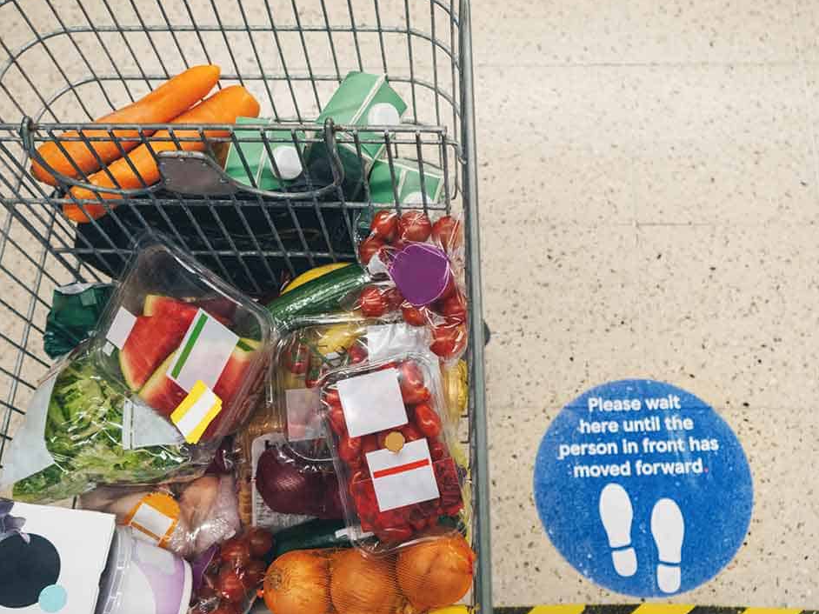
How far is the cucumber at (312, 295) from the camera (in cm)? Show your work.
Endpoints: (272, 317), (370, 279)
Actual size ≈ 15.7 cm
Size in pixels = sqrt((370 - 272)^2 + (317 - 279)^2) = 105 px
Focal length ≈ 830 px
Distance from the camera = focal length * actual size / size in pixels = 830 * 15.7 / 105 = 124.1 cm
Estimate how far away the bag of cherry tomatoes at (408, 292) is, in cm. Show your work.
Endpoints: (446, 214), (446, 361)
Actual size ≈ 20.0 cm
Size in pixels = 361 - 214 = 147 px
Distance from the camera = focal length * actual size / size in pixels = 830 * 20.0 / 147 = 112.9 cm
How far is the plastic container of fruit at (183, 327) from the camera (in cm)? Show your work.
Endpoints: (111, 300), (251, 399)
Actual size ≈ 24.1 cm
Size in pixels = sqrt((251 - 111)^2 + (399 - 300)^2) = 171 px
Distance from the camera = focal length * actual size / size in pixels = 830 * 24.1 / 171 = 117.0 cm
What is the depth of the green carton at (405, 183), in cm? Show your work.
Endpoints: (368, 183), (444, 183)
Actual size ≈ 10.9 cm
Size in pixels = 444 - 368 = 76 px
Distance from the camera = focal length * actual size / size in pixels = 830 * 10.9 / 76 = 119.0 cm
